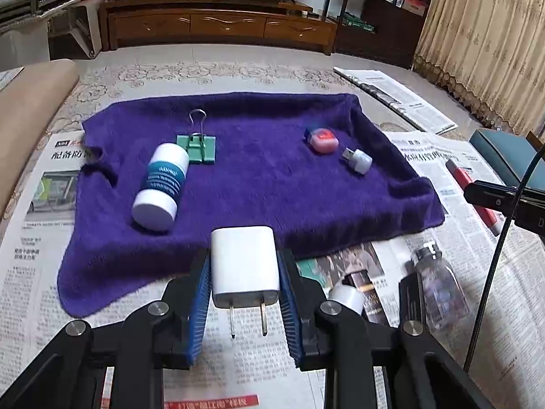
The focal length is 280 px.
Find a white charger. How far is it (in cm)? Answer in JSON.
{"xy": [243, 254], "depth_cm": 10.6}
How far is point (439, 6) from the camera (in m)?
1.701
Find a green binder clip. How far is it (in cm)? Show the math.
Pixel: (198, 144)
Endpoints: (177, 136), (211, 136)
Size in the image = 211 − 177 = 34 px
True size ≈ 3.6 cm
Distance from the camera = focal length × true size ÷ size in the image = 280 × 3.6 ÷ 34 = 29.6 cm
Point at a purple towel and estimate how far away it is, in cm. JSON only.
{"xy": [265, 177], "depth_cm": 28.1}
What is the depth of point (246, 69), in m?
0.500
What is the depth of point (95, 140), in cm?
24.9
